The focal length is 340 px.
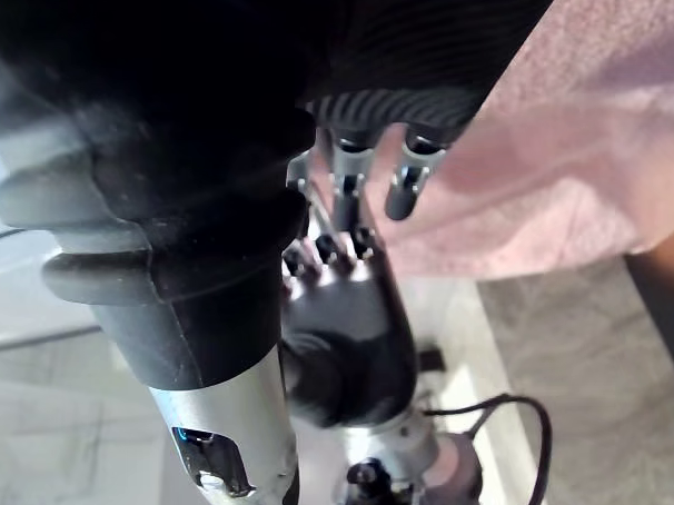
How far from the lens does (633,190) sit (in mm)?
264

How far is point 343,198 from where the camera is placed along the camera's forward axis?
0.184 meters

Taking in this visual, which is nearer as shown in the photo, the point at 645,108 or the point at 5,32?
the point at 5,32

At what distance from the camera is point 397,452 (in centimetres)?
22.6

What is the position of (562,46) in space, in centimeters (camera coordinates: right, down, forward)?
(10.4, -9.5, 16.2)

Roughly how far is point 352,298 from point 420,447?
11.7cm

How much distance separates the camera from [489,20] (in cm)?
6.8

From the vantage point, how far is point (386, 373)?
0.212 m

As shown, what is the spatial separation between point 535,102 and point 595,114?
0.040m

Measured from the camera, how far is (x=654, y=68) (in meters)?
0.173

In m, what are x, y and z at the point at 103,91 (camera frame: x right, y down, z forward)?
(-0.028, -0.019, 0.040)

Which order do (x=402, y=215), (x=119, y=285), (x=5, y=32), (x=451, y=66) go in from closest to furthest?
(x=5, y=32), (x=119, y=285), (x=451, y=66), (x=402, y=215)

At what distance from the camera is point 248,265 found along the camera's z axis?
0.201 feet

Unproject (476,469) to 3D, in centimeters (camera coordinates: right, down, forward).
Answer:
(10.8, 16.9, 25.6)

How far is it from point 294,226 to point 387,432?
206 millimetres

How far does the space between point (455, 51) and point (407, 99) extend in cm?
1.7

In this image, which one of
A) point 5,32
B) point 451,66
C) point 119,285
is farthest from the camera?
point 451,66

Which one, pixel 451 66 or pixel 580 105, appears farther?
pixel 580 105

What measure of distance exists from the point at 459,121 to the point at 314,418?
179 mm

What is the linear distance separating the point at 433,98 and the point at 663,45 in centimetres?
15.6

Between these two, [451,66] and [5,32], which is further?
[451,66]

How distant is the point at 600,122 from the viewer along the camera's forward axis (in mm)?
207

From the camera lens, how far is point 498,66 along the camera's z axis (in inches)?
3.25
